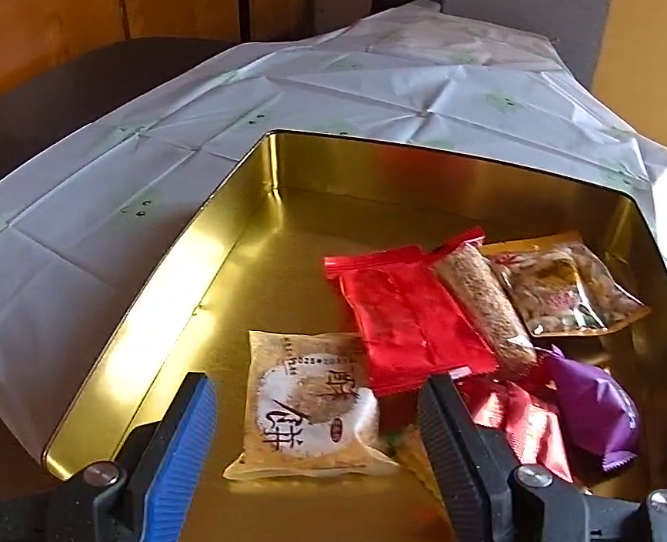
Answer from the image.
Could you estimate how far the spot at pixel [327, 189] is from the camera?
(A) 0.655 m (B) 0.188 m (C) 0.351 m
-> (C) 0.351 m
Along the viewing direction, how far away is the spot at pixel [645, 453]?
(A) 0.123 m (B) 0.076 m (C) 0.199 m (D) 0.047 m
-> (C) 0.199 m
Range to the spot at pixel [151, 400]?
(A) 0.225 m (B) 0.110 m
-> (A) 0.225 m
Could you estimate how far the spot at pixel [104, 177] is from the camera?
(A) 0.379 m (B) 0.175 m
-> (A) 0.379 m
